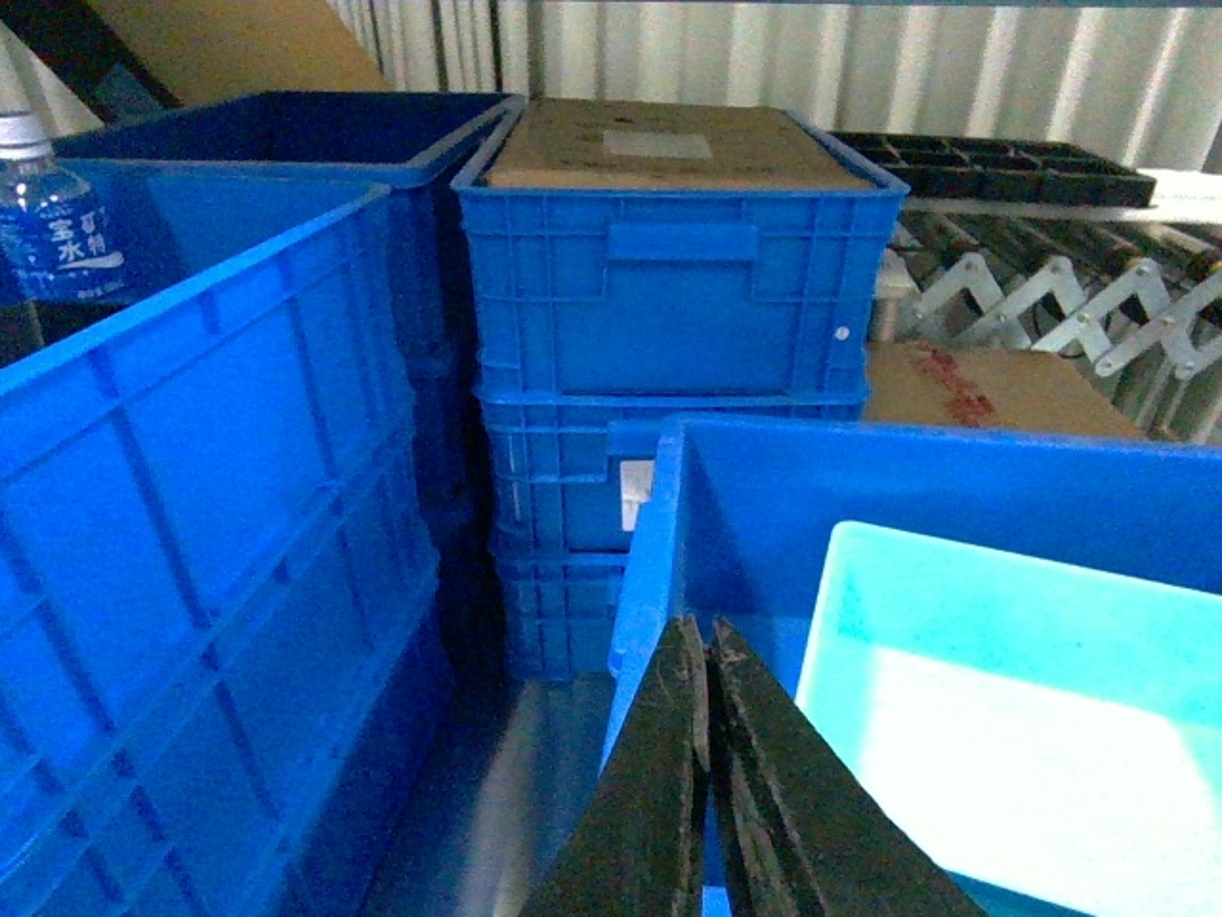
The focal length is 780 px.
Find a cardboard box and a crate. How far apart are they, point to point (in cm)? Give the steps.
Cardboard box: at (569, 142), depth ~ 67.5 cm
Crate: at (608, 291), depth ~ 56.6 cm
Gap in the image plane ~ 16.1 cm
Depth gap = 67.5 - 56.6 = 10.9 cm
Total distance = sqrt(gap in the image plane**2 + depth gap**2) = sqrt(16.1**2 + 10.9**2) = 19.4 cm
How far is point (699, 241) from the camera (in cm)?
54.1
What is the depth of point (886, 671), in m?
0.55
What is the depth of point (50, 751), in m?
0.29
